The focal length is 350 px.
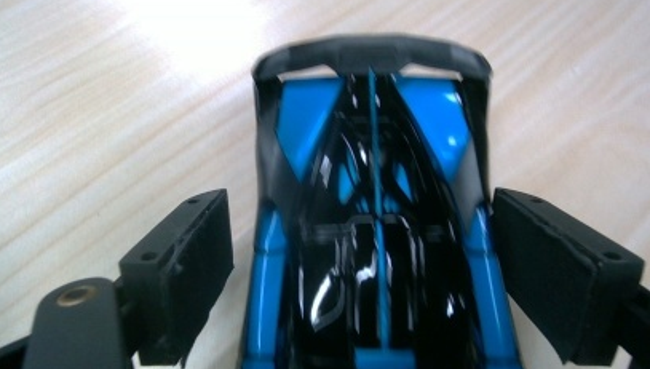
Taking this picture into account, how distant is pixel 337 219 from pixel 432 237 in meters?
0.021

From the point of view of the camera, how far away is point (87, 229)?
0.385ft

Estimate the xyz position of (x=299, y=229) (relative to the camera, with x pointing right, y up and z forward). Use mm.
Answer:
(-6, -10, 80)

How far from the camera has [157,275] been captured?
0.061 m

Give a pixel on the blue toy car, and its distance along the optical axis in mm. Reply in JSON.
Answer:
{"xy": [377, 235], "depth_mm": 77}

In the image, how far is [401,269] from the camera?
0.075 m

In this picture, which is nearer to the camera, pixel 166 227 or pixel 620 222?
pixel 166 227

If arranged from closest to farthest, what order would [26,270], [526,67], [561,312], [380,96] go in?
[561,312]
[380,96]
[26,270]
[526,67]

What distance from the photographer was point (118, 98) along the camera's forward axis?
141 millimetres

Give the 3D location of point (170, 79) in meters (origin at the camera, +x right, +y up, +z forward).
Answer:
(-0.065, 0.044, 0.144)

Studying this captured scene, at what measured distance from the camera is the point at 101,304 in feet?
0.185

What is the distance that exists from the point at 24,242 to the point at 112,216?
0.029 m

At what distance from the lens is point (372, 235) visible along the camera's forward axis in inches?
3.02

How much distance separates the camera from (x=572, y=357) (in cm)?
6.4

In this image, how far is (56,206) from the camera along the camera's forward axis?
121 millimetres

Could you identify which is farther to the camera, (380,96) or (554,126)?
(554,126)

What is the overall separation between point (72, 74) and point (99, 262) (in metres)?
0.088
